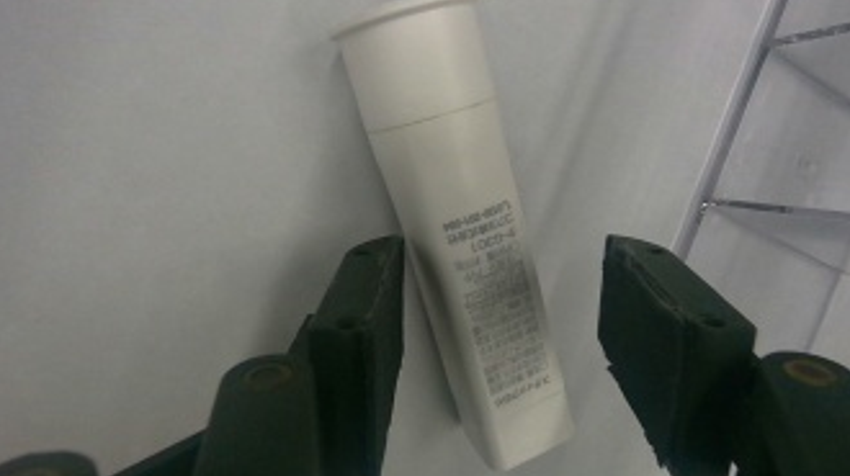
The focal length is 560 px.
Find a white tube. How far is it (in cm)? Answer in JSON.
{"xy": [462, 217], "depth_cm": 10.1}
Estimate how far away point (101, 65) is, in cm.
9.6
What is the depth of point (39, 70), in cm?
9.3
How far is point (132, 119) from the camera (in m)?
0.10
